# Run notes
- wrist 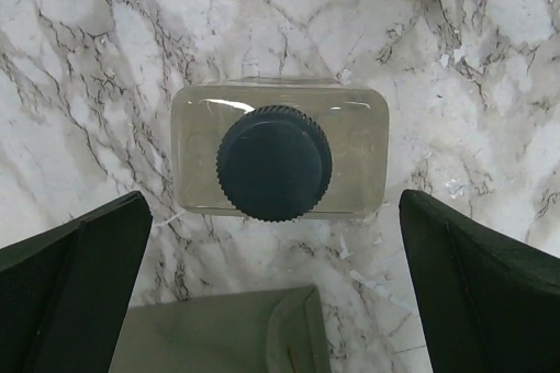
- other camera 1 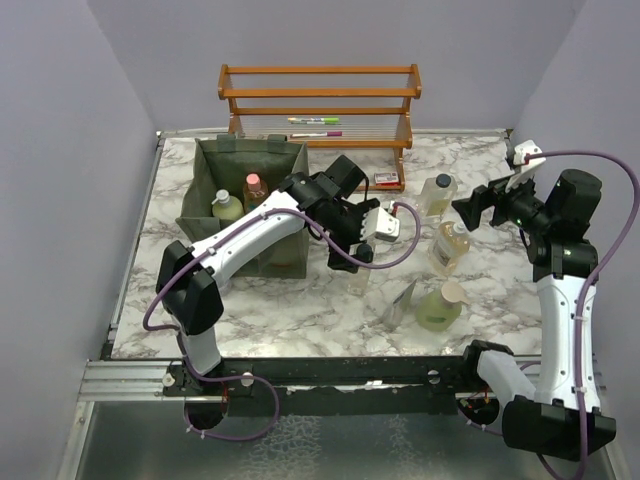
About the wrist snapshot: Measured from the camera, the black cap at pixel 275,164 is 12.5cm away.
